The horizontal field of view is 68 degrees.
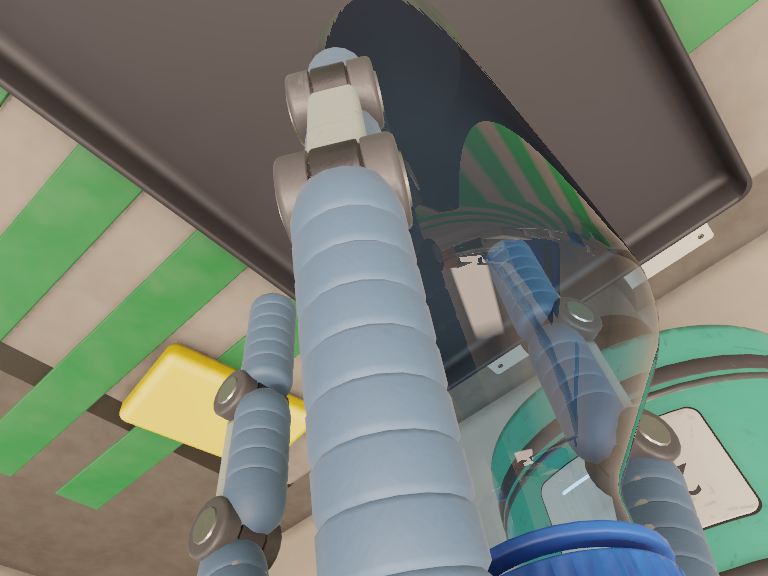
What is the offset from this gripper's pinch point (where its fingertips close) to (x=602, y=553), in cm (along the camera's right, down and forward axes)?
(2.8, 4.6, -10.8)

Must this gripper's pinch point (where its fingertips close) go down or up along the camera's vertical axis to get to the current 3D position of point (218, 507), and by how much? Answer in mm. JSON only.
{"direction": "down", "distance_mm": 66}

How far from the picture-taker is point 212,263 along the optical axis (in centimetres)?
39.8

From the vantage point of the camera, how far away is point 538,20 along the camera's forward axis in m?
0.320

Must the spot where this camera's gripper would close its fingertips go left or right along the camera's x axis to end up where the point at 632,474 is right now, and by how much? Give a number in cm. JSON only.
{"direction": "right", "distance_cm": 5.6}

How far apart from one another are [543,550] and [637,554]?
0.036ft

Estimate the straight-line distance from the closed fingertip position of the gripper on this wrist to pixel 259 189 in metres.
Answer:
0.212

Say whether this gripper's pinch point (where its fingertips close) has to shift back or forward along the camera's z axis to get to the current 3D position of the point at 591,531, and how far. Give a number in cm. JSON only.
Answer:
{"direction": "back", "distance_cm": 10.5}

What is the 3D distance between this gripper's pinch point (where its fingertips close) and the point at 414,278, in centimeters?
10.9

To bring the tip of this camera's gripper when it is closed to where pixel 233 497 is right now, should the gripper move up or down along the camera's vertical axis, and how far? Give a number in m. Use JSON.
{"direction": "down", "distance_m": 0.064}

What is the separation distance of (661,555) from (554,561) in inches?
0.57

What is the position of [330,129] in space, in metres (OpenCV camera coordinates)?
(-0.009, -0.026, 0.093)

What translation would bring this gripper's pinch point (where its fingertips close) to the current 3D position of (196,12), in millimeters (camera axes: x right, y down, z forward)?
(-97, -132, 125)

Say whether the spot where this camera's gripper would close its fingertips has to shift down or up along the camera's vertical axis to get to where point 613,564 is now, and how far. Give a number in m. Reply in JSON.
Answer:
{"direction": "down", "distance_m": 0.046}

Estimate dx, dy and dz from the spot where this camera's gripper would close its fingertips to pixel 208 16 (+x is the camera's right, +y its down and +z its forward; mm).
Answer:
(-91, -130, 126)

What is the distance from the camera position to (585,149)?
1.221 ft

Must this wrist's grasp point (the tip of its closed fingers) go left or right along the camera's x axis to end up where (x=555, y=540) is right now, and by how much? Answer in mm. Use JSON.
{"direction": "right", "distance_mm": 23}

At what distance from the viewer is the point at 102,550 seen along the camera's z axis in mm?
2006

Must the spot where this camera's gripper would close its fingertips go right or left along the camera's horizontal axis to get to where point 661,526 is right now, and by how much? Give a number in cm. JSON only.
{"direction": "right", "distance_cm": 5.7}
